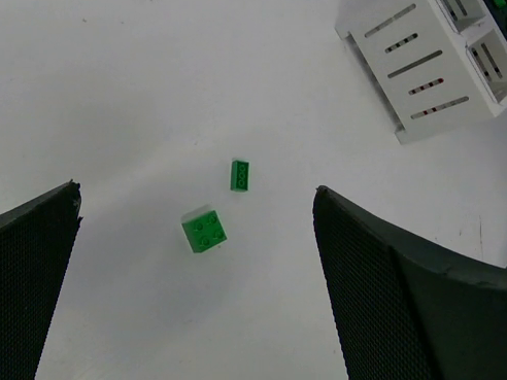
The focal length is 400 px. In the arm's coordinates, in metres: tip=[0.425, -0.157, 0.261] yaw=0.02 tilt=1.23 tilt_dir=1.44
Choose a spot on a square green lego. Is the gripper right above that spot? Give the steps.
Square green lego: pixel (204, 230)
Going straight down, the gripper lands at: (97, 238)
Error right in the picture ≈ 0.098 m
Error up in the picture ≈ 0.011 m
Picture right, in the arm's axes = (cos(yaw), sin(yaw)) = (cos(0.02), sin(0.02)) = (1.000, 0.020)
Picture up, in the arm's axes = (-sin(yaw), cos(yaw)) = (-0.020, 1.000)
Move = error right × picture right + error up × picture up = 0.098 × (1.000, 0.020) + 0.011 × (-0.020, 1.000) = (0.098, 0.013) m
Goal = tip + move = (0.425, -0.157) + (0.098, 0.013) = (0.523, -0.144) m
Length of the move = √(0.098² + 0.013²) = 0.099 m
Lined up (within 0.02 m)? 0.099 ≥ 0.02, so no
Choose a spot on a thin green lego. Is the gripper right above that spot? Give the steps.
Thin green lego: pixel (240, 175)
Going straight down, the gripper lands at: (97, 238)
Error right in the picture ≈ 0.142 m
Error up in the picture ≈ 0.072 m
Picture right, in the arm's axes = (cos(yaw), sin(yaw)) = (cos(0.02), sin(0.02)) = (1.000, 0.020)
Picture up, in the arm's axes = (-sin(yaw), cos(yaw)) = (-0.020, 1.000)
Move = error right × picture right + error up × picture up = 0.142 × (1.000, 0.020) + 0.072 × (-0.020, 1.000) = (0.141, 0.075) m
Goal = tip + move = (0.425, -0.157) + (0.141, 0.075) = (0.566, -0.082) m
Length of the move = √(0.141² + 0.075²) = 0.160 m
Lined up (within 0.02 m)? 0.160 ≥ 0.02, so no
